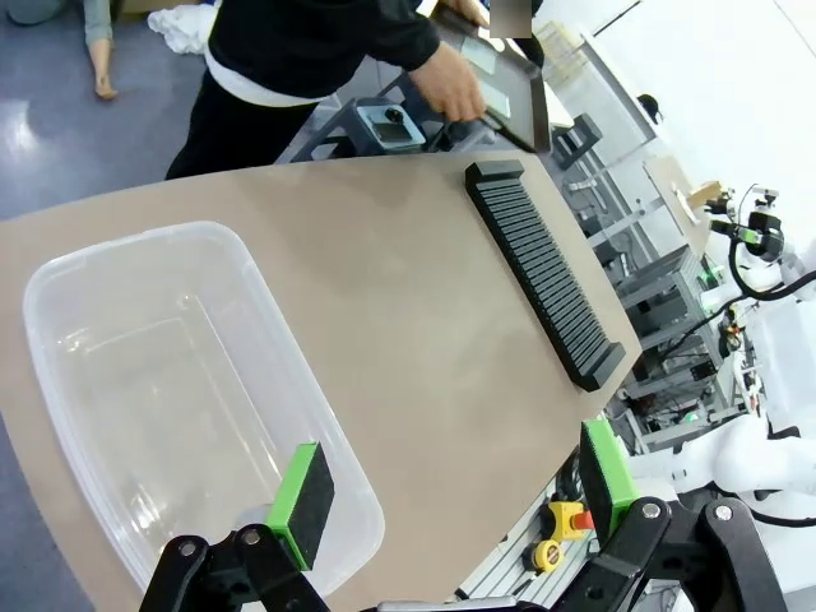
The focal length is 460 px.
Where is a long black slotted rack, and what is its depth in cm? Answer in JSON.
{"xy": [543, 267], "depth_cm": 87.8}
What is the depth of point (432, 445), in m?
0.575
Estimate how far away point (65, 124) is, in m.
1.259
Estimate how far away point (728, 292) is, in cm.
221.3
